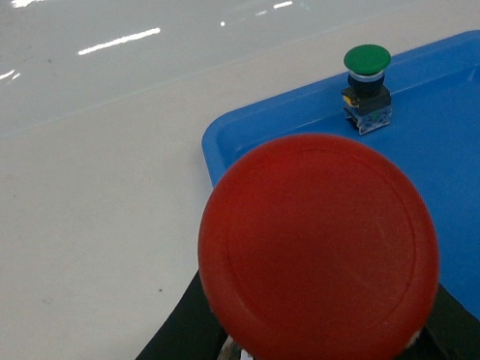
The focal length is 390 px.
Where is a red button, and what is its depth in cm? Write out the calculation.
Pixel: (319, 255)
Endpoints: (198, 247), (436, 247)
Span in pixels = 436 - 198 = 238 px
Physical span ≈ 3.8 cm
Distance = focal length × physical span / span in pixels = 390 × 3.8 / 238 = 6.2 cm
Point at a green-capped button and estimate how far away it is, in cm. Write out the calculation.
Pixel: (367, 59)
Endpoints: (344, 59), (390, 59)
Span in pixels = 390 - 344 = 46 px
Physical span ≈ 3.7 cm
Distance = focal length × physical span / span in pixels = 390 × 3.7 / 46 = 31.4 cm
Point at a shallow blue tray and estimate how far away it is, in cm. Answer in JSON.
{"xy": [476, 132], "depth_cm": 34.5}
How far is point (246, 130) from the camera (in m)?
0.374
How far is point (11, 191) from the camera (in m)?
0.403
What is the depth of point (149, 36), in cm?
48.5
